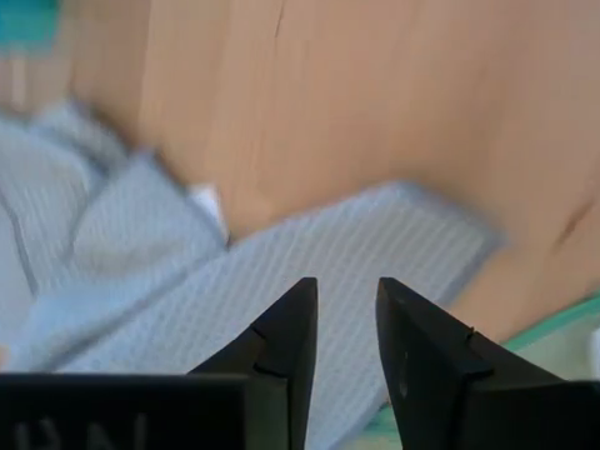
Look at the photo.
Query: Which has the larger depth value, pixel [23, 361] or pixel [558, 344]? Reply in plain English.
Result: Farther: pixel [23, 361]
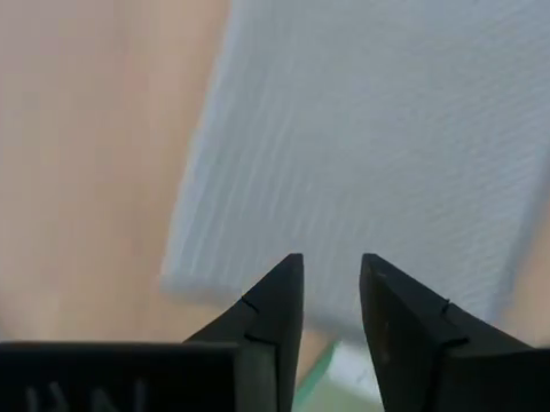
Query: Which has the larger depth value, pixel [395, 284] or pixel [454, 42]? Reply in plain English.
Result: Farther: pixel [454, 42]
